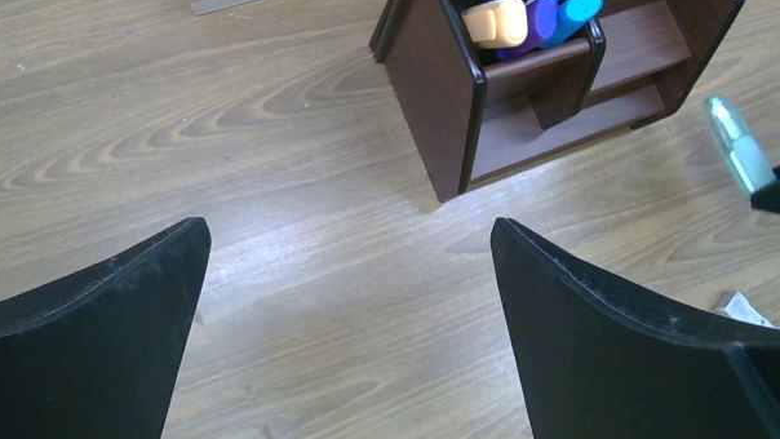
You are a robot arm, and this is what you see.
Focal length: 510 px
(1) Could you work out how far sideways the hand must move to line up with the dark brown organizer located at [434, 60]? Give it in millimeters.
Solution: 45 millimeters to the right
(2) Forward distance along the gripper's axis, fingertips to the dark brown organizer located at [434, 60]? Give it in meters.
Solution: 0.163 meters
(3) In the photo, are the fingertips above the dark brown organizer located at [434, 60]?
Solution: no
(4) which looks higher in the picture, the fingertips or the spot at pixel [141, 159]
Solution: the spot at pixel [141, 159]
